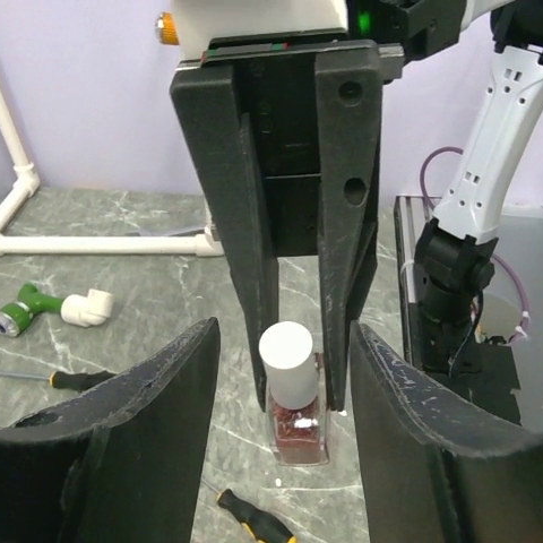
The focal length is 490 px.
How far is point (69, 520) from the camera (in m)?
0.060
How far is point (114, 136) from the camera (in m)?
0.844
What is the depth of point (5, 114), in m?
0.790
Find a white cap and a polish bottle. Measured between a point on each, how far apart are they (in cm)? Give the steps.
White cap: at (283, 342), depth ≈ 14.2 cm
Polish bottle: at (296, 413), depth ≈ 16.4 cm
Offset in the image plane ≈ 2.7 cm
Depth offset = 16.4 − 14.2 = 2.2 cm
Distance = √(offset in the image plane² + depth offset²) = √(2.7² + 2.2²) = 3.5 cm
